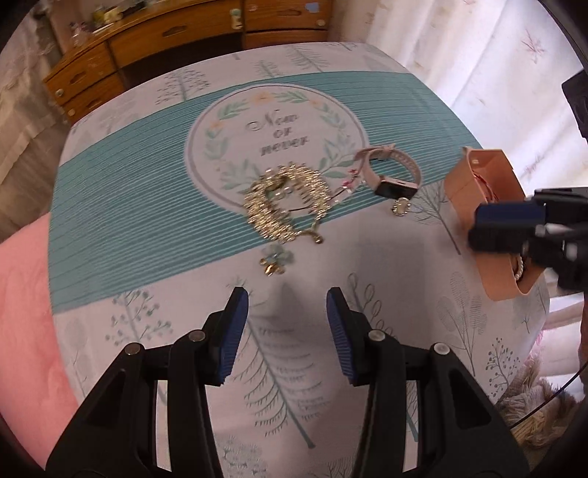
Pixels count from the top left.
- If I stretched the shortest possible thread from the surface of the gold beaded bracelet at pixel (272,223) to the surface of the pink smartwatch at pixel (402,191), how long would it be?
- ~1.5 in
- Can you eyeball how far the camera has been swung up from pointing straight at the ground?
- ~19°
